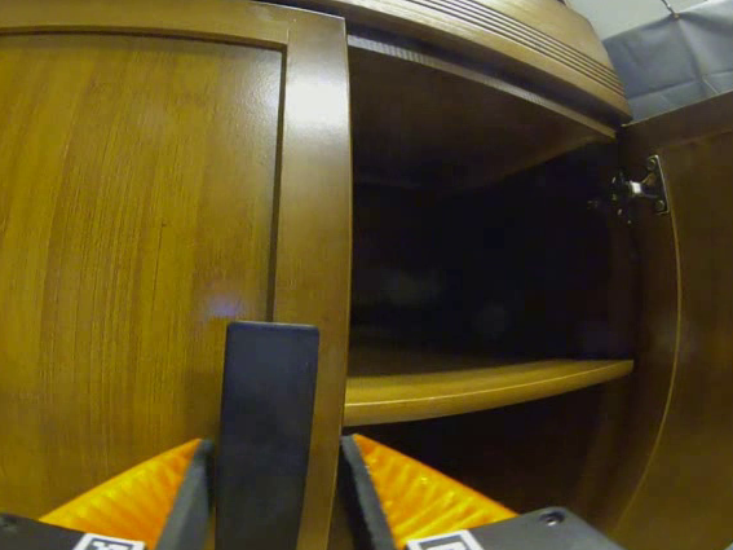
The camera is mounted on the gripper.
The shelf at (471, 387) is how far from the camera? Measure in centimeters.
25.9 centimeters
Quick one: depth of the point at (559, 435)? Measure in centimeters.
36.4 centimeters
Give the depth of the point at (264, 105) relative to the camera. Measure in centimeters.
16.5 centimeters
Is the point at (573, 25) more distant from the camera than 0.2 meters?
yes
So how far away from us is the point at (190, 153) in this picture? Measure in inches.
5.9 inches
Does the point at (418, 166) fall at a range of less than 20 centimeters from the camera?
no
